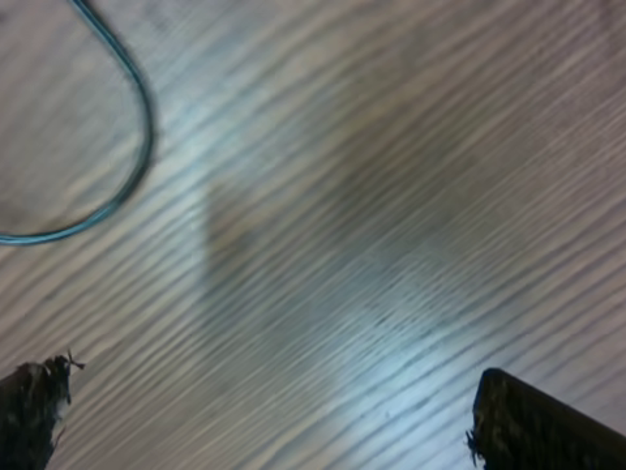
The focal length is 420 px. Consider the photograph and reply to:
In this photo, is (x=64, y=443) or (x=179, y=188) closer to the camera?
(x=179, y=188)

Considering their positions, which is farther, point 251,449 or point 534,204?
point 251,449

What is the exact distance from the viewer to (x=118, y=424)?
0.215 meters

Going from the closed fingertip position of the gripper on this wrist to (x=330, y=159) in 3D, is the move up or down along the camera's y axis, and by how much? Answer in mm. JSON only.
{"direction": "up", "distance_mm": 68}

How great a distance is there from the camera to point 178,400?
213 millimetres

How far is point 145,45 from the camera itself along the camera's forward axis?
0.568 feet

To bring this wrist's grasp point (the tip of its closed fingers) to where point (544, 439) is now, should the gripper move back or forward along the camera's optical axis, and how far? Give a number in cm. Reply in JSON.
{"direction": "back", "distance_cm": 1.7}

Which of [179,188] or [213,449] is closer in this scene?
[179,188]

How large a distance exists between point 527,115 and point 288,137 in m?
0.103

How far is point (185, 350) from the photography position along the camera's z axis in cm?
20.7

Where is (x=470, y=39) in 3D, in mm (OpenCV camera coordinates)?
(65, -81, 182)

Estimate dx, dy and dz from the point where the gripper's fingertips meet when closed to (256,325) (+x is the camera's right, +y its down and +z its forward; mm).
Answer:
(-19, 10, 112)

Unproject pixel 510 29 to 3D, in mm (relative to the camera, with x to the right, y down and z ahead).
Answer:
(81, -85, 182)

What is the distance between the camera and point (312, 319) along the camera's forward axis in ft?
0.679

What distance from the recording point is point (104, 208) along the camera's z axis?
0.188m

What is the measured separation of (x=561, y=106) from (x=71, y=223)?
22.5cm

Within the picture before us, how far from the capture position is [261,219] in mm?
194

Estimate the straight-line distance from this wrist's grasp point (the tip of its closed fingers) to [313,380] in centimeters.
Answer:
12.7

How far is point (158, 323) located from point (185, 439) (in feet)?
0.222

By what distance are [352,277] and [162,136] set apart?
109 millimetres

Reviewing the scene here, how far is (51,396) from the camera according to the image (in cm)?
8.6

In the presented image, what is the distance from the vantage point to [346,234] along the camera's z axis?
0.198 m

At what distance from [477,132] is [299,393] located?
150 mm

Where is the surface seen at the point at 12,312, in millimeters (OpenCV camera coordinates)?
(-150, 39, 197)

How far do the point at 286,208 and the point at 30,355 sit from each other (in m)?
0.152
